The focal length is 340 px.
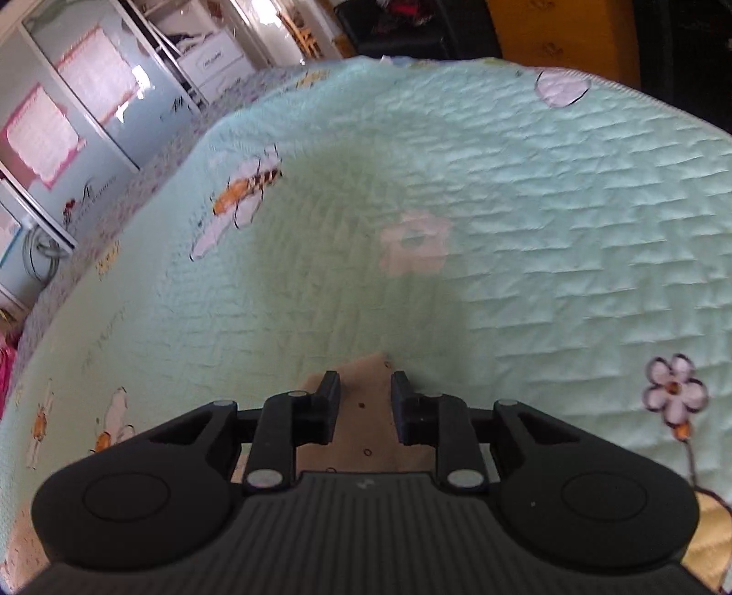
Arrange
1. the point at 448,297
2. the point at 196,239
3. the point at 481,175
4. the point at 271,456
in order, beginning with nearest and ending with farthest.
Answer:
1. the point at 271,456
2. the point at 448,297
3. the point at 481,175
4. the point at 196,239

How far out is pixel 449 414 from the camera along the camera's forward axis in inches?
3.35

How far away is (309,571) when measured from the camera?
35mm

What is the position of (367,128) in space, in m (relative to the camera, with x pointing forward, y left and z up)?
(0.306, 0.001, 0.169)

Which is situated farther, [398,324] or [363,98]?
[363,98]

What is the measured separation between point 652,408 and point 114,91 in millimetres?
2478

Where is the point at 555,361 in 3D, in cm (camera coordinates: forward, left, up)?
(12.8, -7.9, -2.6)

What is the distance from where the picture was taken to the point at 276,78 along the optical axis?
0.743 metres

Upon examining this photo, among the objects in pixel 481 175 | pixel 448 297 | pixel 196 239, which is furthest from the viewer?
pixel 196 239

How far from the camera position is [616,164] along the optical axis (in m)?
0.162

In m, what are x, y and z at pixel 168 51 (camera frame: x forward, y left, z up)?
(1.404, 1.230, 1.523)

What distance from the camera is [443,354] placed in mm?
154

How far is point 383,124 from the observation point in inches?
11.68

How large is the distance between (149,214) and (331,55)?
7.498 ft

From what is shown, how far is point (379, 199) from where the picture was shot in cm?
24.0

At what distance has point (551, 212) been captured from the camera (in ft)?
0.558

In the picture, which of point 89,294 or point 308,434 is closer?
point 308,434

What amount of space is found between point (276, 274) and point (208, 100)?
2.121 metres

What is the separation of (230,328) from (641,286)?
254 millimetres

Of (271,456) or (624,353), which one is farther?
(624,353)

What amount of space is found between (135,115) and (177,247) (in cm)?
200.9

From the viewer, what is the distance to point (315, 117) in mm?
393

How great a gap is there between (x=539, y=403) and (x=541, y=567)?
0.099m
